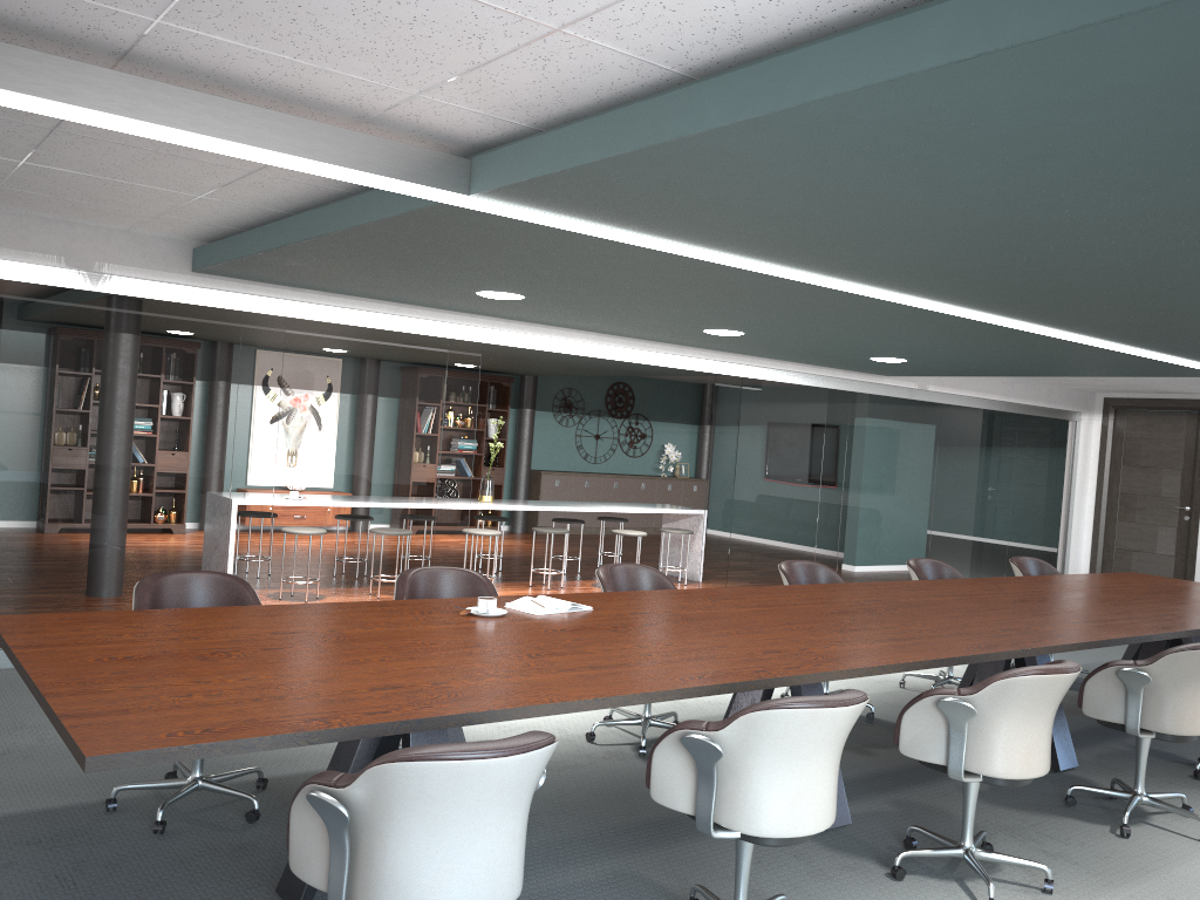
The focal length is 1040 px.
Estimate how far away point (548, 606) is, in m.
3.797
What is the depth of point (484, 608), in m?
3.569
